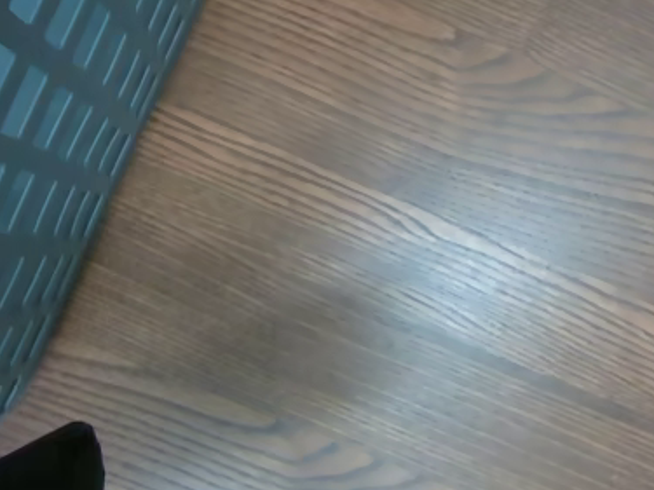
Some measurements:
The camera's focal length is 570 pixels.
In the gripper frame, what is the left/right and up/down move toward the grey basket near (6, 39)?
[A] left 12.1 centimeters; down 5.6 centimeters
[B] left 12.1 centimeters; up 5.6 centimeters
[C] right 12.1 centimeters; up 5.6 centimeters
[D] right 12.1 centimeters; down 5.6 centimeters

[B] left 12.1 centimeters; up 5.6 centimeters

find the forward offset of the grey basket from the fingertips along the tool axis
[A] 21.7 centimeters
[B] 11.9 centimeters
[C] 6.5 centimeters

[B] 11.9 centimeters

